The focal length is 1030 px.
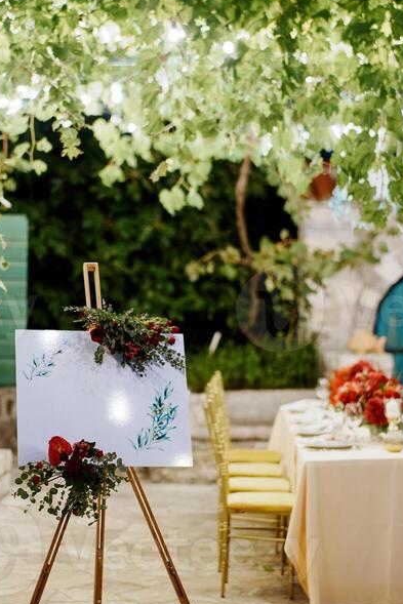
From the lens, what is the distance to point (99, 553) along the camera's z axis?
147 inches

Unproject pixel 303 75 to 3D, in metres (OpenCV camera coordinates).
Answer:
(0.44, -0.99, 4.52)

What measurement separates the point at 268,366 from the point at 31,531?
9.91 feet

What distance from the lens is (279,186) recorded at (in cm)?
909

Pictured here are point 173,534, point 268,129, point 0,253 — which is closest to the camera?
point 268,129

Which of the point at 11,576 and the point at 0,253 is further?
the point at 0,253

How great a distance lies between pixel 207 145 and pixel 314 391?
3.39 meters

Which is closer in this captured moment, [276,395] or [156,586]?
[156,586]

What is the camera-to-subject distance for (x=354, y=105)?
4.55 meters

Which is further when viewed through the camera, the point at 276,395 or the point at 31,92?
the point at 276,395

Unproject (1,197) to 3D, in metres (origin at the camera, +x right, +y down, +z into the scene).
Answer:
(-0.91, -0.48, 4.70)

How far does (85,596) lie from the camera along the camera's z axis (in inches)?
210

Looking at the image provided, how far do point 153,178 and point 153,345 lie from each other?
156 cm

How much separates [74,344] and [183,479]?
17.0ft

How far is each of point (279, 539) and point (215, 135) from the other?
2134 mm

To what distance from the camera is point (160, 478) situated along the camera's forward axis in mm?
8718

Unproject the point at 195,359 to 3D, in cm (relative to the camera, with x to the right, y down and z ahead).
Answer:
(-6, 52, 924)

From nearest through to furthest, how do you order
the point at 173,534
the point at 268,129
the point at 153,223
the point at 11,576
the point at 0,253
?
the point at 268,129 → the point at 11,576 → the point at 173,534 → the point at 0,253 → the point at 153,223

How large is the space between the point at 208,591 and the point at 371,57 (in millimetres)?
2847

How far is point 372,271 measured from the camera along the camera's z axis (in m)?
9.05

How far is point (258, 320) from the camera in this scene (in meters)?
9.68

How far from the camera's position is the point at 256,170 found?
986 centimetres

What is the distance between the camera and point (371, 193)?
4.46m
